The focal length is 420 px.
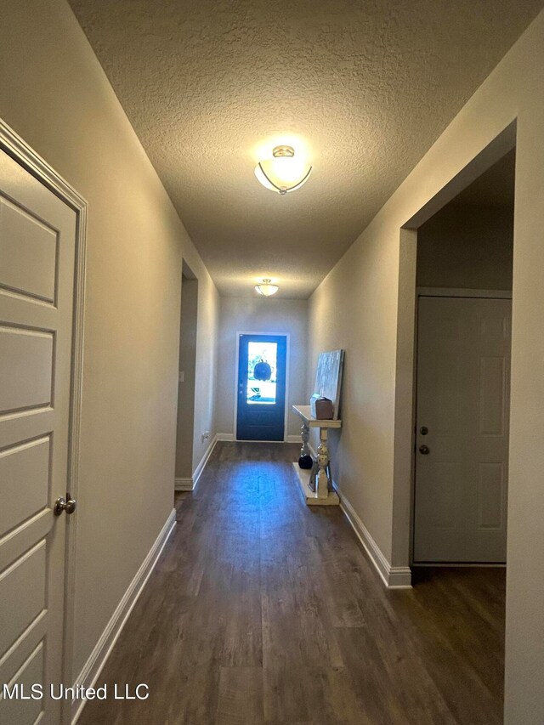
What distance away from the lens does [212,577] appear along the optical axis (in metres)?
2.71

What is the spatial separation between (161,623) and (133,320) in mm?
1609

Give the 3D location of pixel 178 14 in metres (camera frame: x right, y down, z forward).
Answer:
(-0.32, -1.18, 1.43)

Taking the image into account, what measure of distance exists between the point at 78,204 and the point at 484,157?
5.31 feet

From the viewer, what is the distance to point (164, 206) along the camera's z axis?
9.45 feet

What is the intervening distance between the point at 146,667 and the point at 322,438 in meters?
2.83

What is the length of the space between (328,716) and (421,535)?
1.62 meters

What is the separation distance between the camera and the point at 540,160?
1326 mm

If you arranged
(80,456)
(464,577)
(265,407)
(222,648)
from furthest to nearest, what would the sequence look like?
(265,407)
(464,577)
(222,648)
(80,456)

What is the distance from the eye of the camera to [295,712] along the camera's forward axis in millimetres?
1669

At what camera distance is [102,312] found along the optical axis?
5.88 feet

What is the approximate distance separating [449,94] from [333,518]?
10.9 ft

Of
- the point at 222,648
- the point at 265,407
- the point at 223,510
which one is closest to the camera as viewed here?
the point at 222,648

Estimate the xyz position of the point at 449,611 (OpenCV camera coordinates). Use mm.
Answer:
(1024, 1440, 2430)

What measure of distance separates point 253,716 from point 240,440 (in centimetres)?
596

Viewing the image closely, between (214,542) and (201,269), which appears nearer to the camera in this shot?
(214,542)

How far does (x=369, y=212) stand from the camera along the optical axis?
3.22 m

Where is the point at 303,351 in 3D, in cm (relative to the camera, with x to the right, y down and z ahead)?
(57, -20, 767)

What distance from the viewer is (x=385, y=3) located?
54.2 inches

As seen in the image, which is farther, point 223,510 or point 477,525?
point 223,510

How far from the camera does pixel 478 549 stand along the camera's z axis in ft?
9.98

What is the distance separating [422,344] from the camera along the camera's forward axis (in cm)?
304

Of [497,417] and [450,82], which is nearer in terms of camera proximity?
[450,82]
